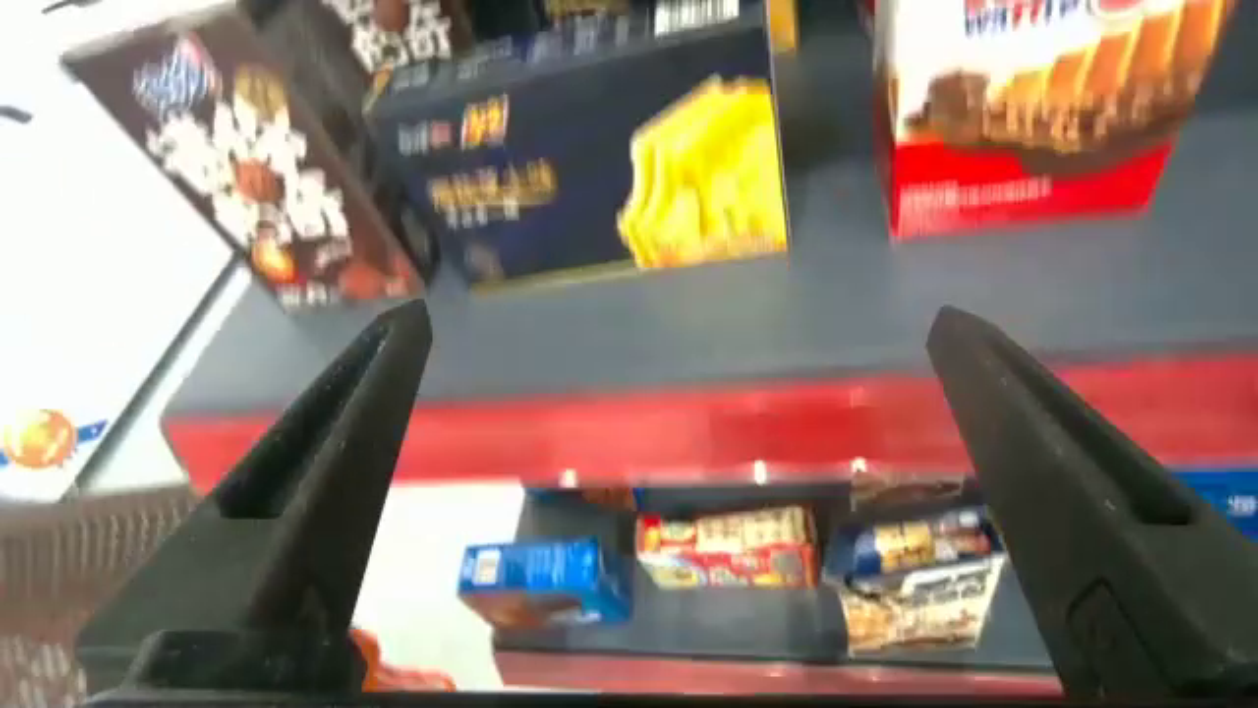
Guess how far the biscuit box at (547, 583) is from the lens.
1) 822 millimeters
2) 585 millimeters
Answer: 2
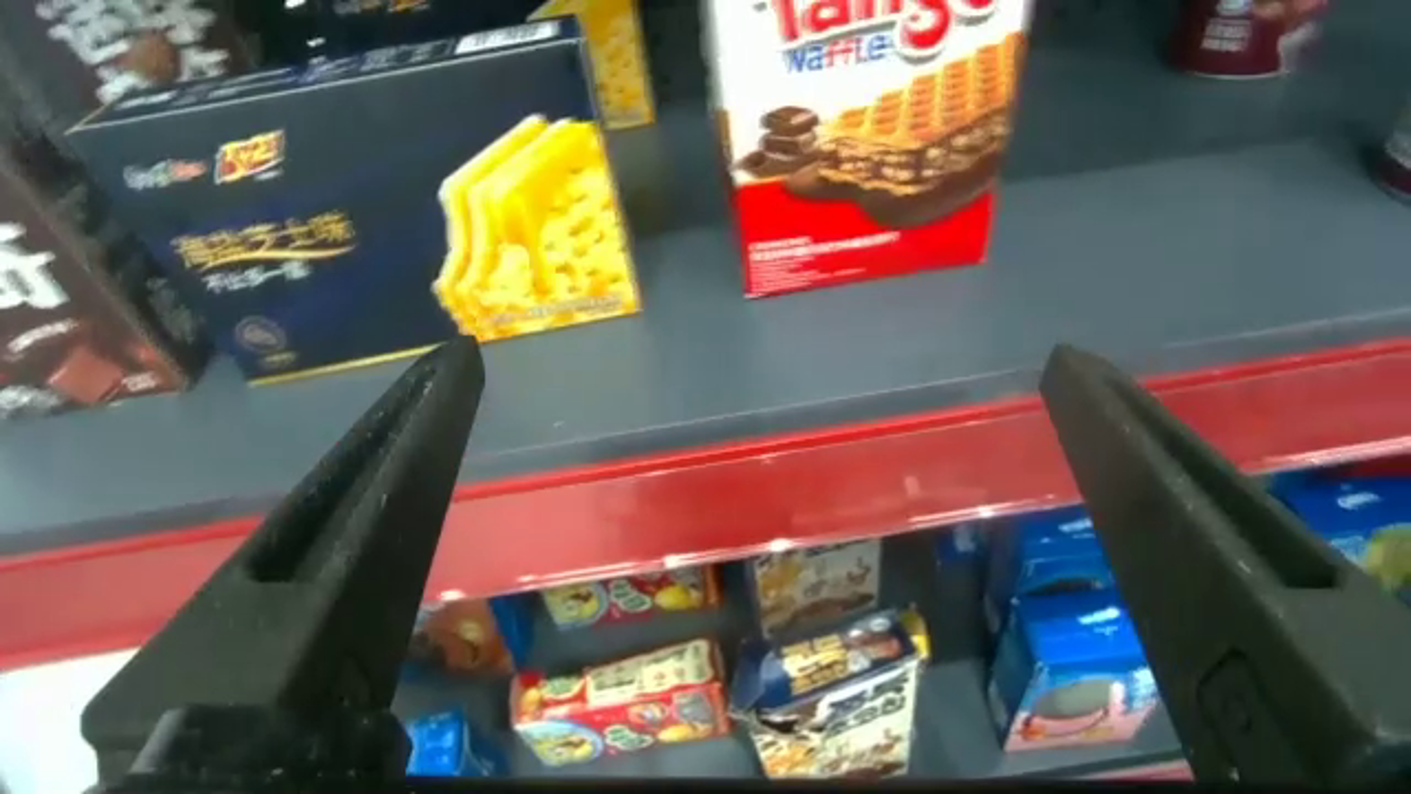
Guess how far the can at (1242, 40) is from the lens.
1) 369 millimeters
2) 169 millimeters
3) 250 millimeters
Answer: 1
